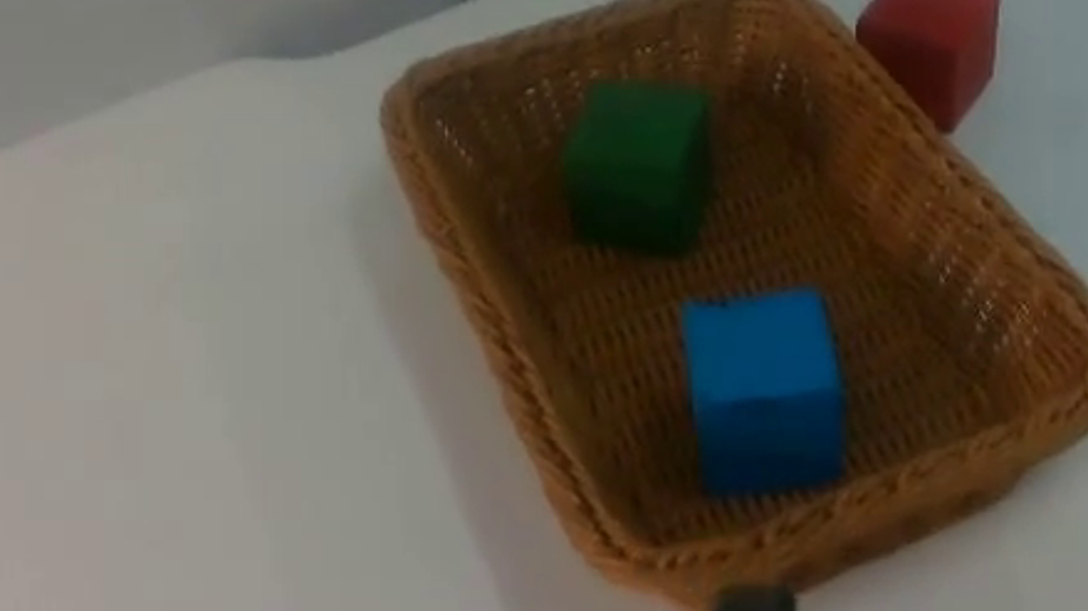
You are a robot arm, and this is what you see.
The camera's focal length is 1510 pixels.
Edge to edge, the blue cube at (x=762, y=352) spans 49 millimeters.
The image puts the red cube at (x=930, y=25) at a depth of 668 millimeters.
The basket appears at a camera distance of 565 millimeters.
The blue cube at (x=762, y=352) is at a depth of 515 millimeters.
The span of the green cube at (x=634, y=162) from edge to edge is 61 millimeters.
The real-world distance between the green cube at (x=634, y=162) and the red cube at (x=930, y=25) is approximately 160 millimeters.
